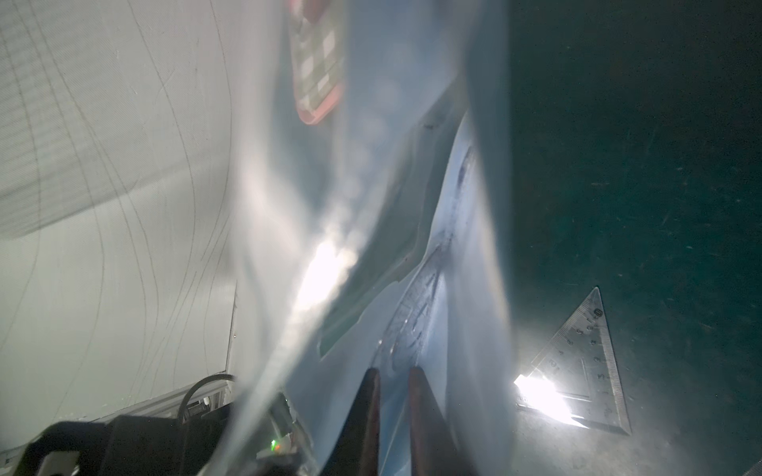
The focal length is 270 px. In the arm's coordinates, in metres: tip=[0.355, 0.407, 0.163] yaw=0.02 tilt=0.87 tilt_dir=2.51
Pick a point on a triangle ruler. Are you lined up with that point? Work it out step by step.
Triangle ruler: at (570, 387)
Where the gripper would land if lowered vertically: (522, 309)
Gap right in the image ≈ 0.029 m
Gap up in the image ≈ -0.046 m
Image right, in the arm's axes = (cos(yaw), sin(yaw)) = (cos(0.02), sin(0.02)) = (1.000, 0.020)
Image up, in the arm's axes = (-sin(yaw), cos(yaw)) = (-0.020, 1.000)
Move = gap right · image right + gap up · image up = 0.029 · (1.000, 0.020) + (-0.046) · (-0.020, 1.000) = (0.030, -0.045) m
Target = tip + move = (0.355, 0.407) + (0.030, -0.045) = (0.385, 0.362) m
Length of the move = √(0.030² + (-0.045)²) = 0.054 m
Lined up (within 0.02 m)? 0.054 ≥ 0.02, so no
